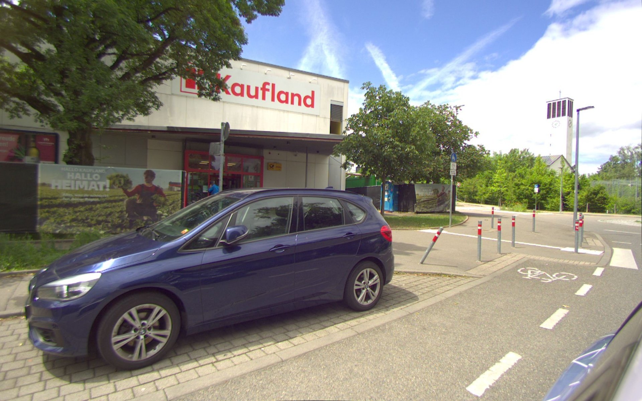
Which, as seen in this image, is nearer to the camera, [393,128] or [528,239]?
[528,239]

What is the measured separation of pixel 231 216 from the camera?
343 cm

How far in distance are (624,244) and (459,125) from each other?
520 inches

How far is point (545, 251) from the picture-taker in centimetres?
912

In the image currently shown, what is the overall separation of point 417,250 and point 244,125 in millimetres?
18051

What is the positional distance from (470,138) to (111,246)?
24936 mm

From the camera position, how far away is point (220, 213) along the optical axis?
342cm

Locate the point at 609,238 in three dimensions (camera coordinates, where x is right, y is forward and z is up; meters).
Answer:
(10.99, 12.48, -1.51)

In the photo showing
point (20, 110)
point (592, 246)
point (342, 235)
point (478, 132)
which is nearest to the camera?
point (342, 235)

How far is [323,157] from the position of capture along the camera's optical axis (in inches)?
1039

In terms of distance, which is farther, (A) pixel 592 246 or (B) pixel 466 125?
(B) pixel 466 125

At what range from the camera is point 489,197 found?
159 ft

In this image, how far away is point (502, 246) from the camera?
990 centimetres

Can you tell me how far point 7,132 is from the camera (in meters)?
18.2

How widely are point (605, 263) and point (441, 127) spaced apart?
16665 mm

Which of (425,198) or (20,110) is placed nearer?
(20,110)

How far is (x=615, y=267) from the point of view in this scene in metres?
7.18

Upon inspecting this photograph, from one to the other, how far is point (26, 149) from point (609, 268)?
25506 millimetres

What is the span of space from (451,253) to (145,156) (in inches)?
767

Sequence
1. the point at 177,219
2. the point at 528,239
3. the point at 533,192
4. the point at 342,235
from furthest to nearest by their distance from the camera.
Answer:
1. the point at 533,192
2. the point at 528,239
3. the point at 177,219
4. the point at 342,235

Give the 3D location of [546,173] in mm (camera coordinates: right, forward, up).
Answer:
(32086, 46411, 3087)

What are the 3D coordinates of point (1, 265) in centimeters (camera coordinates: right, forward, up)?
(-517, 543, -108)

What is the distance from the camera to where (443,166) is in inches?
823
